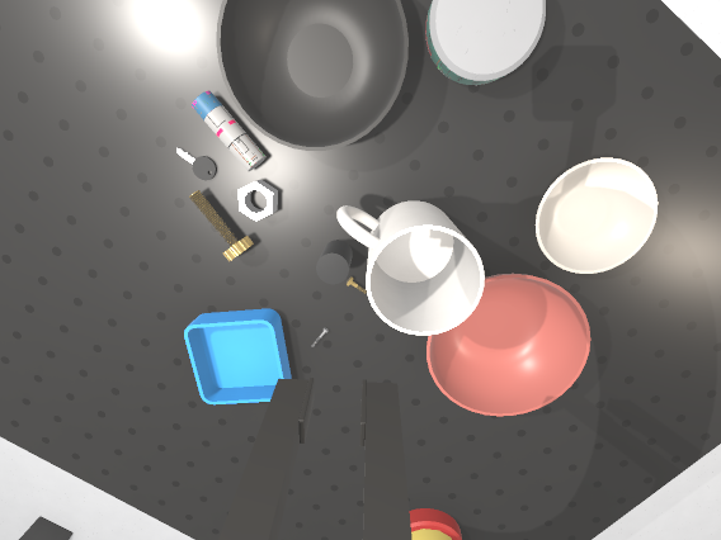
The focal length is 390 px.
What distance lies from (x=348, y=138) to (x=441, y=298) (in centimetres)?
15.3

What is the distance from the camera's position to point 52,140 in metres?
0.362

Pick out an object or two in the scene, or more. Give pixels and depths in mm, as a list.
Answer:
- bowl (312, 51): 325 mm
- tray (238, 355): 424 mm
- battery (227, 129): 333 mm
- bolt (356, 285): 388 mm
- mug (416, 266): 382 mm
- nut (248, 204): 363 mm

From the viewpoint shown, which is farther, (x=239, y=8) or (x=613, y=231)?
(x=613, y=231)

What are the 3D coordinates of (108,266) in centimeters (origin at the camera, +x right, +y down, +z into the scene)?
(-25.9, -0.3, 40.1)

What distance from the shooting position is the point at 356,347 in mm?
418

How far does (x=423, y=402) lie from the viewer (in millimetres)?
437

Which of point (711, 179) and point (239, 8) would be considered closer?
point (239, 8)

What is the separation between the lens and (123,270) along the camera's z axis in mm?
402

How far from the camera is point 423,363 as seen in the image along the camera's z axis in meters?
0.420

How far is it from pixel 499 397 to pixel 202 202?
1.128 ft

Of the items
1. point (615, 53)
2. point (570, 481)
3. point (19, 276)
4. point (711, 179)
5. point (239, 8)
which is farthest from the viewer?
point (570, 481)

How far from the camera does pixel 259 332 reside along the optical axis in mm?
414

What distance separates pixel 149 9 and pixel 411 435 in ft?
1.604

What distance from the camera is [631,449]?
0.444 m

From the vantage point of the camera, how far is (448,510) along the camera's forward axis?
486 millimetres

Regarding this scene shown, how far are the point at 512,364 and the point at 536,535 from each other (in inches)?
10.27

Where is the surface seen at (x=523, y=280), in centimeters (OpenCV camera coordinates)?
(15.0, 1.0, 35.7)
